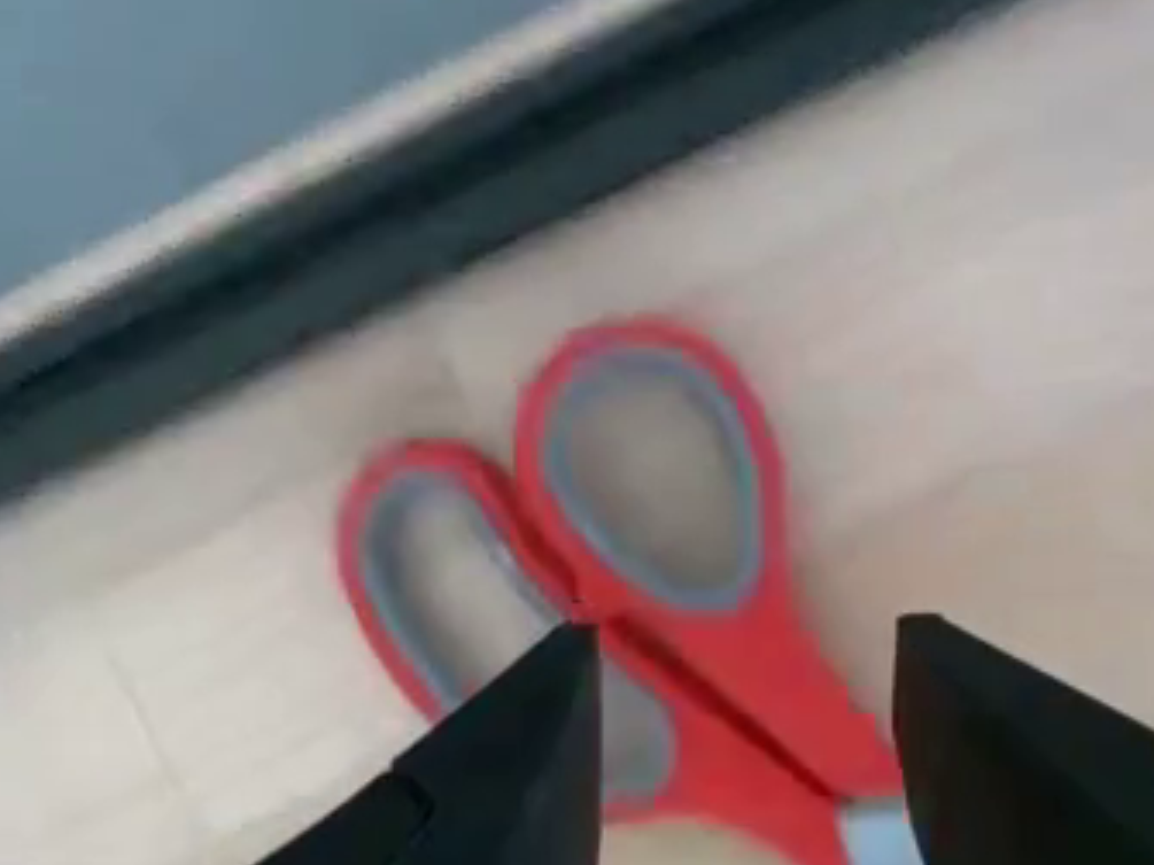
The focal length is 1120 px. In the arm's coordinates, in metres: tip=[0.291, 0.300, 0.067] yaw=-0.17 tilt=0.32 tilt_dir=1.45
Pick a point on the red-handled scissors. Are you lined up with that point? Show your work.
Red-handled scissors: at (645, 608)
Where the gripper would land: (708, 569)
Offset right in the picture ≈ -0.009 m
Offset up in the picture ≈ -0.006 m
Picture right, in the arm's axes = (cos(yaw), sin(yaw)) = (cos(-0.17), sin(-0.17)) = (0.986, -0.169)
Picture up, in the arm's axes = (-sin(yaw), cos(yaw)) = (0.169, 0.986)
Move = offset right · picture right + offset up · picture up = -0.009 · (0.986, -0.169) + (-0.006) · (0.169, 0.986) = (-0.010, -0.004) m
New position = tip + move = (0.291, 0.300) + (-0.010, -0.004) = (0.281, 0.296) m
Distance to move = √((-0.010)² + (-0.004)²) = 0.011 m
Lined up (within 0.02 m)? 0.011 < 0.02, so yes
